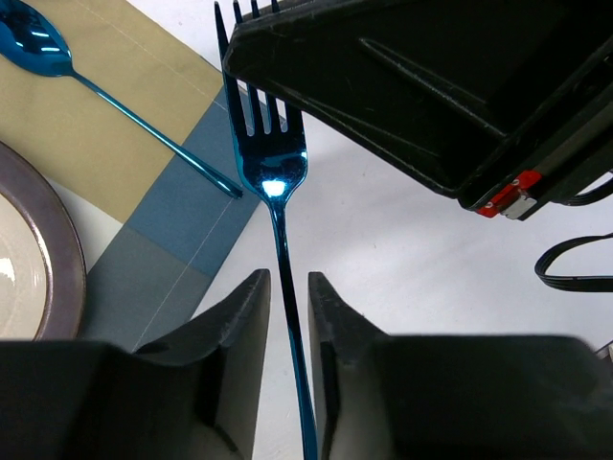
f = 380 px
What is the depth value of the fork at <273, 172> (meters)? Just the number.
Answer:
0.141
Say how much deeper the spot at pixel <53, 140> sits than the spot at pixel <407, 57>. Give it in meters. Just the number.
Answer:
0.168
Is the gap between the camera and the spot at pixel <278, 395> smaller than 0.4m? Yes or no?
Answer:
yes
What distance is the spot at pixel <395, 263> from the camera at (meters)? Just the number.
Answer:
0.365
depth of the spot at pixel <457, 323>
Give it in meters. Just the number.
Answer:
0.387
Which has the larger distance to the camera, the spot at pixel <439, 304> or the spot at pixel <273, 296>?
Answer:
spot at pixel <439, 304>
